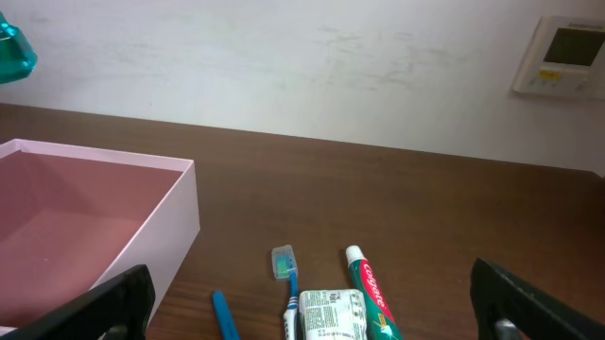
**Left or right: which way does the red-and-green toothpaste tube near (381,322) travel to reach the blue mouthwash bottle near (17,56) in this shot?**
left

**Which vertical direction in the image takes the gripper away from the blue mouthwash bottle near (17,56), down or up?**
down

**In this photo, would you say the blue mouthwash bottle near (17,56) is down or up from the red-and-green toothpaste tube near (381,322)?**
up

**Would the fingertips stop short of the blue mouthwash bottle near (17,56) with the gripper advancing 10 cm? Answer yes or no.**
Yes

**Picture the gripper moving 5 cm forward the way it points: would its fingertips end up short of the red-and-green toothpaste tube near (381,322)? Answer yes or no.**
Yes

